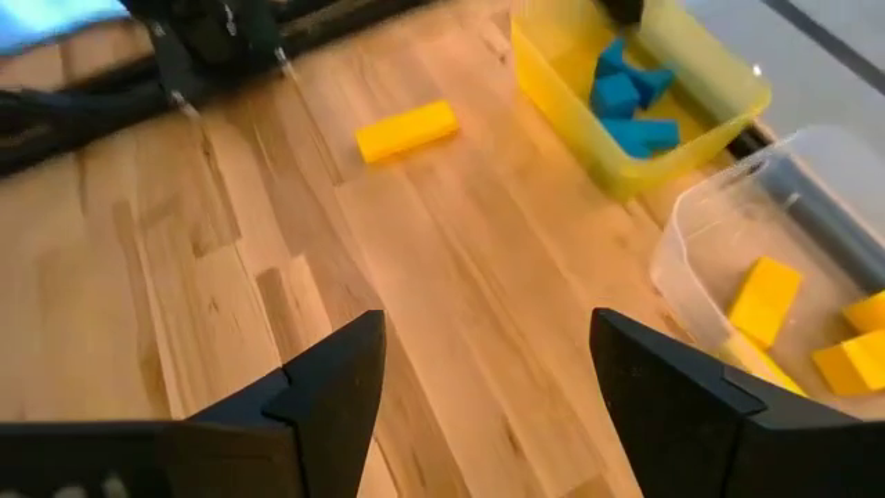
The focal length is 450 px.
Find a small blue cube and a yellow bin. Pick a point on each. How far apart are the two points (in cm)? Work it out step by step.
Small blue cube: pixel (616, 94), depth ≈ 38.9 cm
Yellow bin: pixel (716, 97), depth ≈ 37.7 cm
Gap in the image plane ≈ 8.2 cm
Depth gap = 38.9 - 37.7 = 1.2 cm
Distance = √(gap in the image plane² + depth gap²) = √(8.2² + 1.2²) = 8.3 cm
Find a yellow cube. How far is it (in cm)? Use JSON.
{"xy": [769, 289], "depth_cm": 31.4}
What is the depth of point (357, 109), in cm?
44.8
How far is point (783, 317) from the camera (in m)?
0.306
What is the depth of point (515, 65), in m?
0.459
